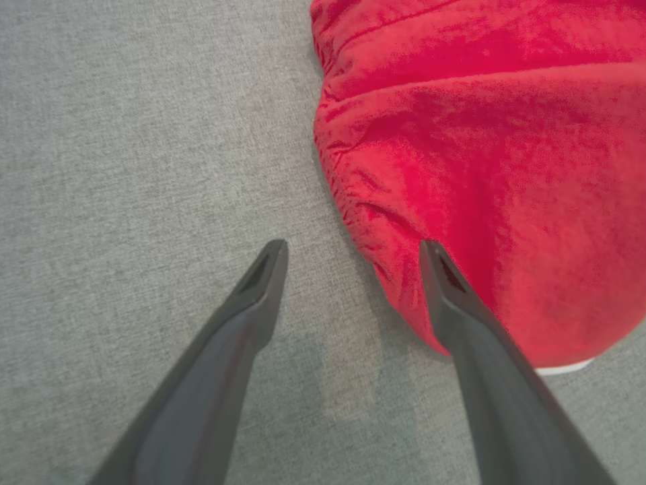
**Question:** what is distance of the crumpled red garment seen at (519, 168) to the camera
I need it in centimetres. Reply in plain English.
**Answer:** I'd say 10.6 centimeters.

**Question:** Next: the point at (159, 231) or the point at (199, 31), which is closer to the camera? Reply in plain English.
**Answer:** I'd say the point at (159, 231).

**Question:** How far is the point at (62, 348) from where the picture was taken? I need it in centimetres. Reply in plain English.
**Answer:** Maybe 11.9 centimeters.

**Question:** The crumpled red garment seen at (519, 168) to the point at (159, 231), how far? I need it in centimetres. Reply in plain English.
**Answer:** Looks like 13.5 centimeters.

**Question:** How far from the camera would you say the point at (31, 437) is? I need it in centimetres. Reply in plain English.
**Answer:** 11.2 centimeters, roughly.

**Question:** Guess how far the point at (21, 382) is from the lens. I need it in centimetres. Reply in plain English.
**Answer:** I'd estimate 11.5 centimeters.

